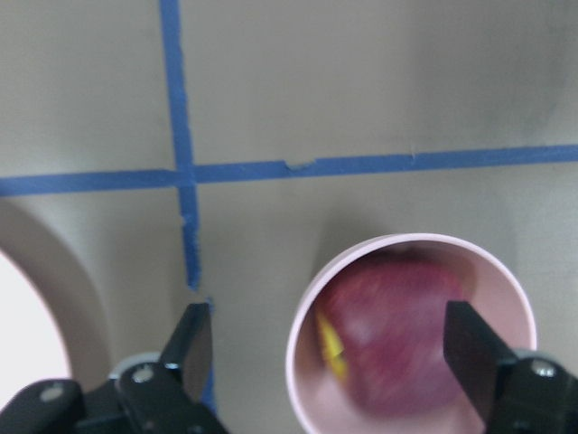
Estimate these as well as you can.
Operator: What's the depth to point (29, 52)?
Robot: 0.207 m
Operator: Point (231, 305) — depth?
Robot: 0.237 m
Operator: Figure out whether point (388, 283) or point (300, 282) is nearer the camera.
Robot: Point (388, 283)
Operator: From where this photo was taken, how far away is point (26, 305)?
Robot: 0.210 m
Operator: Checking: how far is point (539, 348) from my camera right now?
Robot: 0.261 m
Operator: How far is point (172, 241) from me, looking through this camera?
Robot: 0.228 m
